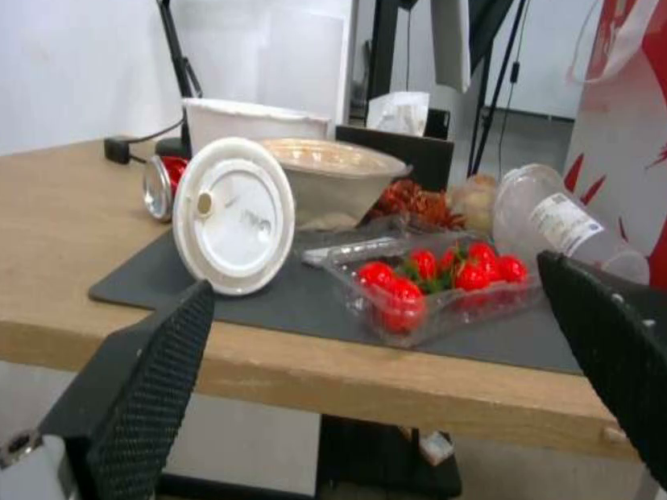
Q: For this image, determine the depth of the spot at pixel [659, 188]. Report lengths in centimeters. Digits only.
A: 35.6
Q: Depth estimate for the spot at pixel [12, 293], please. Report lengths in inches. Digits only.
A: 10.2
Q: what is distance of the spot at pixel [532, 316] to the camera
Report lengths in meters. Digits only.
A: 0.316
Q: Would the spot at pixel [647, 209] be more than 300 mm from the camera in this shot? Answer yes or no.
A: Yes
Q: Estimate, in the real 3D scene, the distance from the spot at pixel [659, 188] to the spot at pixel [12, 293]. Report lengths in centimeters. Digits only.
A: 52.6
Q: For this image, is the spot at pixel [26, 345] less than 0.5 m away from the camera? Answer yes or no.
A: Yes
